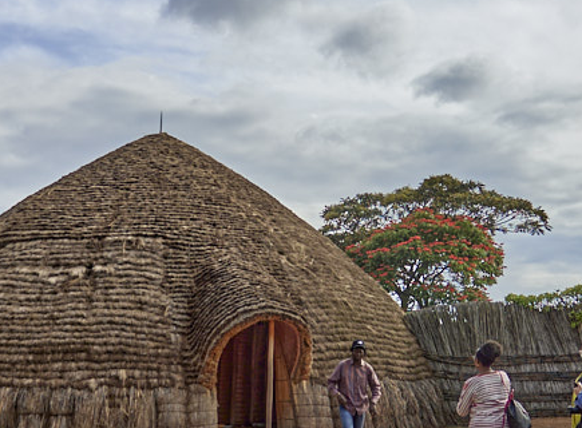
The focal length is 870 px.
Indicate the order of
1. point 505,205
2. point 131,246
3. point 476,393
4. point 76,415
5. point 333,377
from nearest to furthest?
1. point 476,393
2. point 333,377
3. point 76,415
4. point 131,246
5. point 505,205

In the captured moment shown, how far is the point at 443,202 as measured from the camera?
99.7 ft

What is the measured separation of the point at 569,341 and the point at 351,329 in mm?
4385

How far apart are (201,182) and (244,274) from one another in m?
3.56

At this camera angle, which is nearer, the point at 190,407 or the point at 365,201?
the point at 190,407

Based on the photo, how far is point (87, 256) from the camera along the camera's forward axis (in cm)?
1507

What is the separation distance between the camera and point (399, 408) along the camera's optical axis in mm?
15089

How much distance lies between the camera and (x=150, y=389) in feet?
43.1

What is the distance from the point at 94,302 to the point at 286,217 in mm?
5502

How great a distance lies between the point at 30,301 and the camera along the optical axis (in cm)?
1424

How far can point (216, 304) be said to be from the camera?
13.8 metres

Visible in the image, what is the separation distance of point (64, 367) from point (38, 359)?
17.9 inches

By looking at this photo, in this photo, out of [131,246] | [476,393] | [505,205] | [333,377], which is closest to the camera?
[476,393]

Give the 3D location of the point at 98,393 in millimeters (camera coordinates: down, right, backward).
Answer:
(2599, -2760, -13019)

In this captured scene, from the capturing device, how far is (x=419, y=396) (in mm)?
15850

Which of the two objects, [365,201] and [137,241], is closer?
[137,241]

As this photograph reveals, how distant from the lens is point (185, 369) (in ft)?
44.0

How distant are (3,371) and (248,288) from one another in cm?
378

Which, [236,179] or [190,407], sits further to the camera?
[236,179]

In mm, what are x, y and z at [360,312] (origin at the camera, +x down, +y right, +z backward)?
(1823, 1312, -16192)

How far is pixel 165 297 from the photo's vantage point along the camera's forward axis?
1424 centimetres

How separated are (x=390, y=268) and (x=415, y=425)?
1284cm

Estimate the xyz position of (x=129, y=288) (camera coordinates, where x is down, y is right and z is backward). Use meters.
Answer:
(1.18, -2.56, -14.27)
